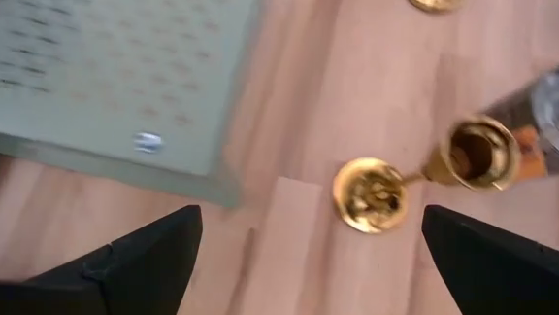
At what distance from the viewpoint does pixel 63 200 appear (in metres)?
0.28

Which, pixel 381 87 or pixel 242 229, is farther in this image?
pixel 381 87

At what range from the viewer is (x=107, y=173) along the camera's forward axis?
0.942ft

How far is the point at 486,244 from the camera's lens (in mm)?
75

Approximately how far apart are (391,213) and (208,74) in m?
0.21

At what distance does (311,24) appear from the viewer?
1.081 ft

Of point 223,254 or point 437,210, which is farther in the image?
point 223,254

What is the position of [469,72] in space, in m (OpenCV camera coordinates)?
(0.195, -0.087, 0.318)

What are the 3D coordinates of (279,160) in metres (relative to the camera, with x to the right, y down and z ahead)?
(0.001, 0.003, 0.293)

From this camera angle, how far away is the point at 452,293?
0.09m

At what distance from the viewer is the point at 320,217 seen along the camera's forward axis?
0.921 ft

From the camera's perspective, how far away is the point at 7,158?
0.29 meters

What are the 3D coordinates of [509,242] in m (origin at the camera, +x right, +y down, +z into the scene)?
(0.055, 0.020, 0.072)

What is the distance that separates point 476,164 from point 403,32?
231mm

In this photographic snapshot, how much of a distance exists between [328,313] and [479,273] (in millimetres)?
210

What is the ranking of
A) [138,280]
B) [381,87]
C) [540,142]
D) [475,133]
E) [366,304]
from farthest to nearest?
[381,87]
[366,304]
[540,142]
[475,133]
[138,280]

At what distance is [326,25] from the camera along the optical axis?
1.081 feet

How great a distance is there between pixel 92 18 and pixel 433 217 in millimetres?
171

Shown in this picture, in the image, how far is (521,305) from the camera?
0.07 m

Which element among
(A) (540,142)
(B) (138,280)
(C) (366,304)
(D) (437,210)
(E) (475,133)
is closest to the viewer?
(B) (138,280)

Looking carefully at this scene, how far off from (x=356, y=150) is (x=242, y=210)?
12.0 centimetres

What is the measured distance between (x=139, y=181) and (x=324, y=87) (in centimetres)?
19.5

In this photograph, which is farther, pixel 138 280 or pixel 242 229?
pixel 242 229
